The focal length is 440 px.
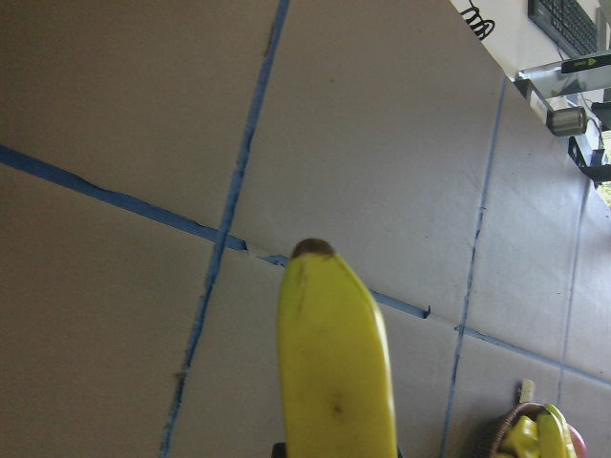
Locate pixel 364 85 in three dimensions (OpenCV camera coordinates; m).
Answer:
(0.067, -0.168, 0.510)

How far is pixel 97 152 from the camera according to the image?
1.004 ft

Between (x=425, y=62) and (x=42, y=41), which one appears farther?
(x=425, y=62)

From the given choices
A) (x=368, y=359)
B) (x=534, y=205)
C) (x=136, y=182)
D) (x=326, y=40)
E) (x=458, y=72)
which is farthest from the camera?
(x=534, y=205)

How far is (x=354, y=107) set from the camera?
499mm

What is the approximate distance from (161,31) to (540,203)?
861 mm

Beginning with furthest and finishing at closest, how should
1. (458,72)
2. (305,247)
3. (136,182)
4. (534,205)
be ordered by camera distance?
(534,205), (458,72), (136,182), (305,247)

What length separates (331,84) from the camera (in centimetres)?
47.1

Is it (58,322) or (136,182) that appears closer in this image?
(58,322)

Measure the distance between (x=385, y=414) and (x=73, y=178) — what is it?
10.37 inches

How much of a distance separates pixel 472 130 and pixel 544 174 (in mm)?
344

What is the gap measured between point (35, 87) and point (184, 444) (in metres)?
0.287

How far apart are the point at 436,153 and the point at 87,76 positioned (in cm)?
47.1

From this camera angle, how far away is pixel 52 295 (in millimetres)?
289

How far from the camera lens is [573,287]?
1.027 metres

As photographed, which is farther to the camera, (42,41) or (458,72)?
(458,72)

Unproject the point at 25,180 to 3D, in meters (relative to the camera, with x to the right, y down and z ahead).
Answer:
(-0.175, -0.032, 0.276)

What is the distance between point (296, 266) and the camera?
137 mm

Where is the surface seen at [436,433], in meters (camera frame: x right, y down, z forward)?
(0.190, 0.294, 0.644)

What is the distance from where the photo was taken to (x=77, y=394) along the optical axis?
0.994 feet

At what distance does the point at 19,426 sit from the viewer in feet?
0.914

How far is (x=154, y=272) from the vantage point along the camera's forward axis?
1.111 feet
